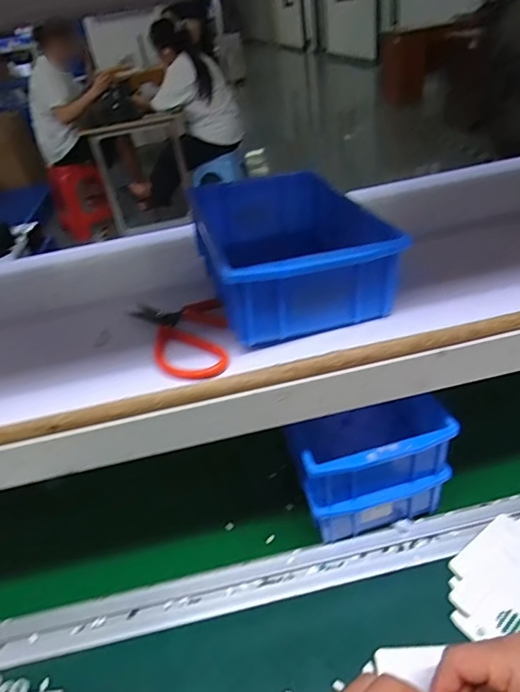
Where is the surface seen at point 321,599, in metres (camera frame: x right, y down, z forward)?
(0.053, 0.220, 0.414)

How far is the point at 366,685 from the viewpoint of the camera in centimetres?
31.2

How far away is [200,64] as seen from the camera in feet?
7.71

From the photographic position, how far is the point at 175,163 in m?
2.58

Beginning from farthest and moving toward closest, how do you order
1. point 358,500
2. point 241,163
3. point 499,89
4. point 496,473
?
point 241,163 > point 499,89 > point 496,473 > point 358,500

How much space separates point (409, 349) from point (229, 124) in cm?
250.1

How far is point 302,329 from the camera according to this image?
1.121ft

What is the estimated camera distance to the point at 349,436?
497 mm

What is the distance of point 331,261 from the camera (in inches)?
12.15

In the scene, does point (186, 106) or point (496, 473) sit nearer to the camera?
point (496, 473)

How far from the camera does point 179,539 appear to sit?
63.5cm

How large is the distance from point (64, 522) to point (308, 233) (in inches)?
17.60

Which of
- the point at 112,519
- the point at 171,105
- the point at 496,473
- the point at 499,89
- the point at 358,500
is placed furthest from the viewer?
the point at 171,105

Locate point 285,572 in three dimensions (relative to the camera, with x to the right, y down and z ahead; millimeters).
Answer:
(24, 215, 451)

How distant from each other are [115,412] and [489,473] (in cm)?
66.2

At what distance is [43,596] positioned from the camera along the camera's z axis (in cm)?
54.8

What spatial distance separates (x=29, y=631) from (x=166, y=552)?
204mm

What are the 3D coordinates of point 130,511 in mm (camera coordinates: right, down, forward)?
(-168, 215, 618)

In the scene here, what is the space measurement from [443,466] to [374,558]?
0.360 feet

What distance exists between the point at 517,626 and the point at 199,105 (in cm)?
259.5

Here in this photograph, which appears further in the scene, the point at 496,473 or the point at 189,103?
the point at 189,103

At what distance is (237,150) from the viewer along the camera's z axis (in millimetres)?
2717

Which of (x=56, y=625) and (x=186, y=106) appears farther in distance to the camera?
(x=186, y=106)
